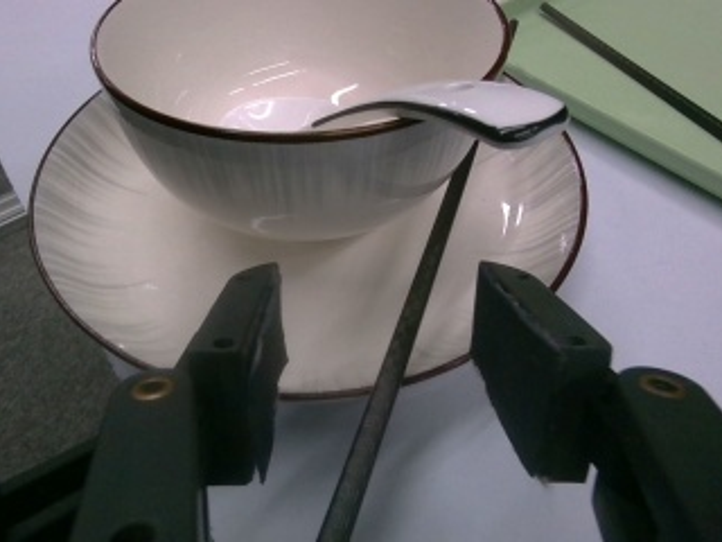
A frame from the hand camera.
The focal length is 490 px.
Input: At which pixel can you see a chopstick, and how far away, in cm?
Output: 402,339, 12.6 centimeters
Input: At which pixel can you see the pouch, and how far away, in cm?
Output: not in the image
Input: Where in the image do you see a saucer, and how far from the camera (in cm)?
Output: 134,306, 14.7 centimeters
